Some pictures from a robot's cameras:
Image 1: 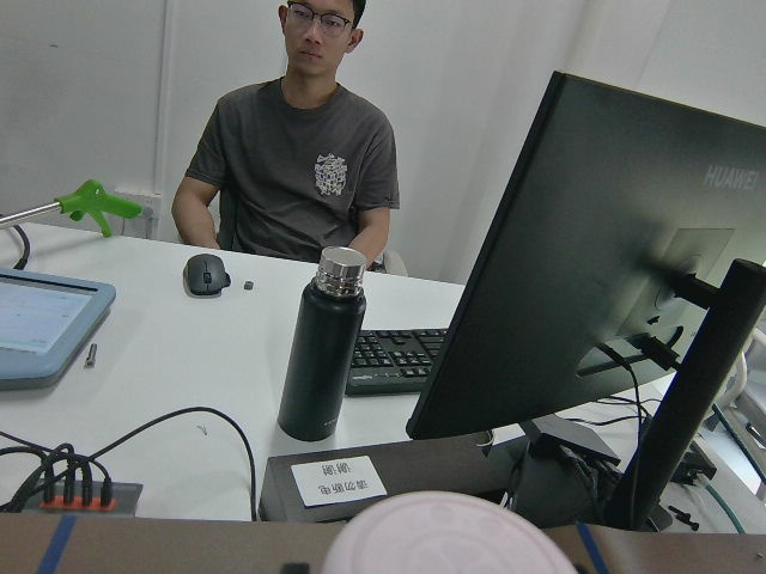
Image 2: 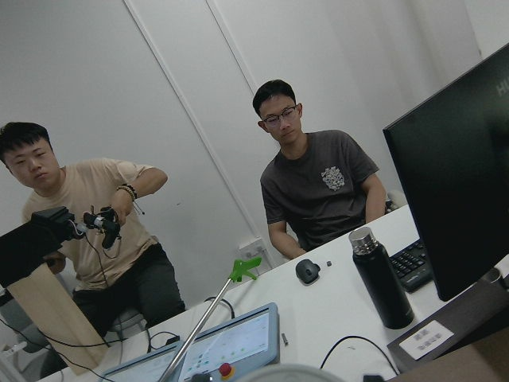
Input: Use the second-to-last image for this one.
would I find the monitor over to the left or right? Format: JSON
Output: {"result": "right"}
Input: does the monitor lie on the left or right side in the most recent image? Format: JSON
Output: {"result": "right"}
